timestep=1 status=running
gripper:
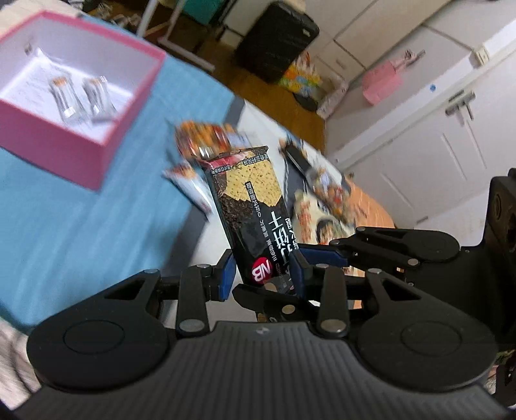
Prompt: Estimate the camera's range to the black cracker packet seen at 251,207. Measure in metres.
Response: 0.145 m

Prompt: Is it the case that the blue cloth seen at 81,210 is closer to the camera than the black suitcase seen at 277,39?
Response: yes

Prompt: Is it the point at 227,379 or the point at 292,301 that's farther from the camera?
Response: the point at 292,301

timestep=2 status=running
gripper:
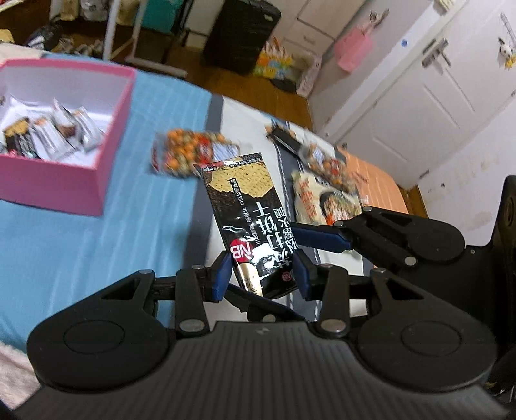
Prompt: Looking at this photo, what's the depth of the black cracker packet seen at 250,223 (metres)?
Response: 0.175 m

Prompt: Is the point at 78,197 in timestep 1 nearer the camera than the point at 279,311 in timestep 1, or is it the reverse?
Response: the point at 279,311 in timestep 1

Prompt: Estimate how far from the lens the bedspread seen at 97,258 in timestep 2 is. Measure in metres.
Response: 0.245 m

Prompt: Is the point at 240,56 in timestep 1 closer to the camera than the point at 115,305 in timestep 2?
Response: no

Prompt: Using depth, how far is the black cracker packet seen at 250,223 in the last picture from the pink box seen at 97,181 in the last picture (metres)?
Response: 0.178 m

